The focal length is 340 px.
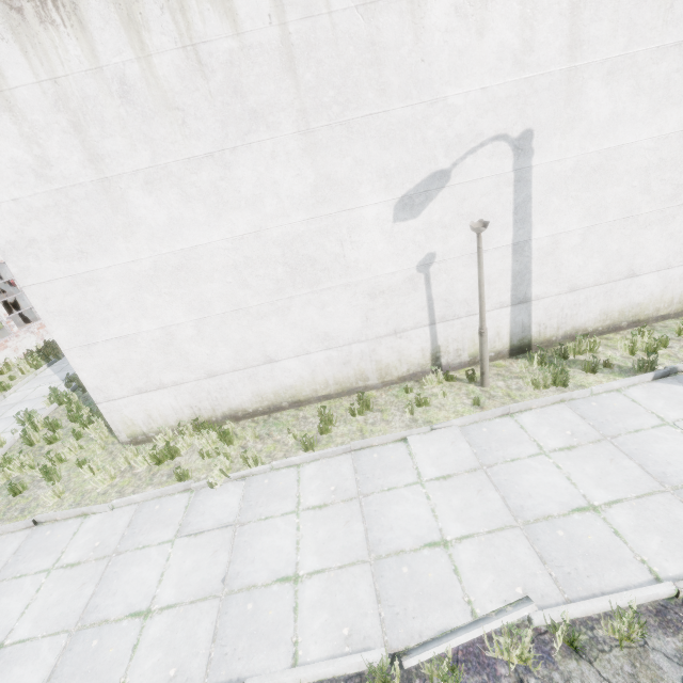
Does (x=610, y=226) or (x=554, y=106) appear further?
(x=610, y=226)

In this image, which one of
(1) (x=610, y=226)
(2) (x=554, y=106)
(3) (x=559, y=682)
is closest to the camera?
(3) (x=559, y=682)

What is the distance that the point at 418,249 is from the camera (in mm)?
6676

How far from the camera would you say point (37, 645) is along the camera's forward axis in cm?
439

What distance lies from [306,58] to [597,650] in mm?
8176

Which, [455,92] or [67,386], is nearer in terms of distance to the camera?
[455,92]

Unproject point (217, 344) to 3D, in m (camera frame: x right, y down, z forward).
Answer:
(-2.58, 0.06, 7.09)

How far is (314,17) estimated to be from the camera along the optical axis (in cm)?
509

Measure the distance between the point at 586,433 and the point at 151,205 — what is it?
8.24 metres

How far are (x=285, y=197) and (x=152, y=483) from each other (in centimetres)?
601

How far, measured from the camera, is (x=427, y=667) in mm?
3330

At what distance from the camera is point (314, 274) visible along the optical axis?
6684mm

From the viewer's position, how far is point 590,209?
668 centimetres

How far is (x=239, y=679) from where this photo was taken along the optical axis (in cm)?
365

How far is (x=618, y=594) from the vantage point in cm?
350

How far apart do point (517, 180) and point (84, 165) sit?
7.48m

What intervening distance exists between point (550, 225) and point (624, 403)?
356 cm

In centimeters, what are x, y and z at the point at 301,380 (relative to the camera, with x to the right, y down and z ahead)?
(-89, 87, 764)

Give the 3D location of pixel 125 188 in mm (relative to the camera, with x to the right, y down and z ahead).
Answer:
(-3649, -2586, 5766)

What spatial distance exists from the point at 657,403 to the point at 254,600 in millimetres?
6986

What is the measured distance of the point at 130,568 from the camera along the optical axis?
16.8 ft

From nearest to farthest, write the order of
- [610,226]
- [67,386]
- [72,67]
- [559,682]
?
[559,682], [72,67], [610,226], [67,386]

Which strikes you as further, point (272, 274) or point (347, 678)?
point (272, 274)
